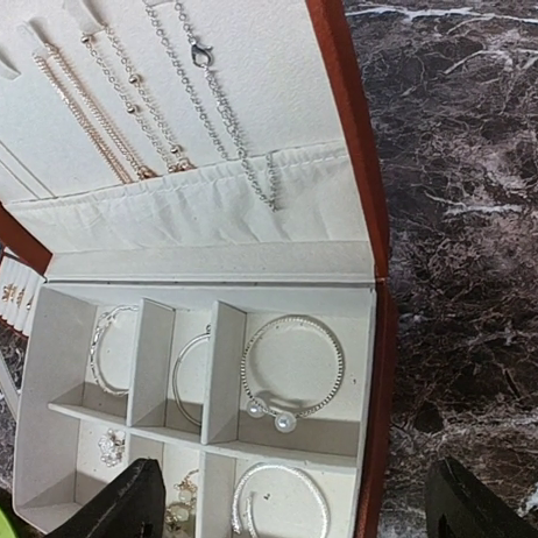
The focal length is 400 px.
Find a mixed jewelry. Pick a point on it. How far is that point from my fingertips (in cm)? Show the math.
Where the fingertips would meet: pixel (294, 482), depth ≈ 9.4 cm
Mixed jewelry: pixel (284, 419), depth ≈ 20.5 cm
Ahead = object depth - fingertip depth = 20.5 - 9.4 = 11.1 cm
Right of the fingertips ≈ -0.5 cm
Down from the fingertips ≈ 2.3 cm
Straight-line distance = √(ahead² + right² + down²) = √(11.1² + (-0.5)² + 2.3²) = 11.3 cm
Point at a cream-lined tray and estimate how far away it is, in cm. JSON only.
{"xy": [59, 474], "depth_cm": 23.7}
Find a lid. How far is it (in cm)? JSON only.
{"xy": [287, 93], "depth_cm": 11.8}
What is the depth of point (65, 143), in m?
0.153
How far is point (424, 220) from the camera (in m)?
0.229
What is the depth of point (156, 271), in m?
0.207
